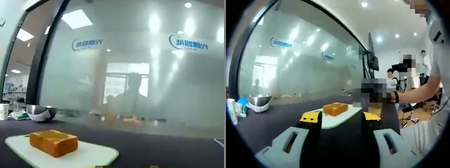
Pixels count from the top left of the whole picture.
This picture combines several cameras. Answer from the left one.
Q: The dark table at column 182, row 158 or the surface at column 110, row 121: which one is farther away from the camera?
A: surface at column 110, row 121
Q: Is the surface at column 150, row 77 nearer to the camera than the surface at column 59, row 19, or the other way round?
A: surface at column 150, row 77
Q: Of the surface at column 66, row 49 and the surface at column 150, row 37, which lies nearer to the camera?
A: surface at column 150, row 37
